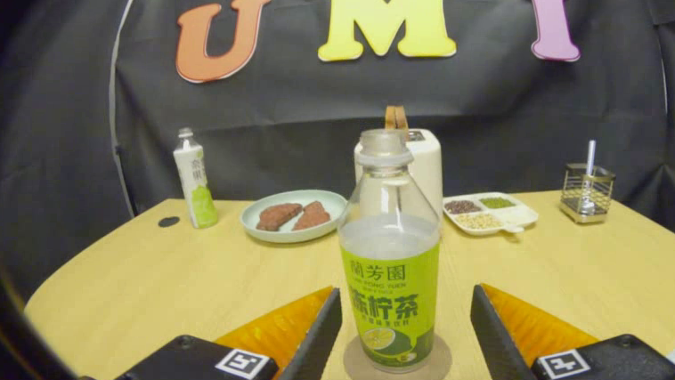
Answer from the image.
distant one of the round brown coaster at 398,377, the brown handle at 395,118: the brown handle
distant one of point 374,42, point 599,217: point 374,42
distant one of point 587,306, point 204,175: point 204,175
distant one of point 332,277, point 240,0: point 240,0
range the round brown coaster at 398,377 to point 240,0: 88.9 cm
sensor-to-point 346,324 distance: 24.8 cm
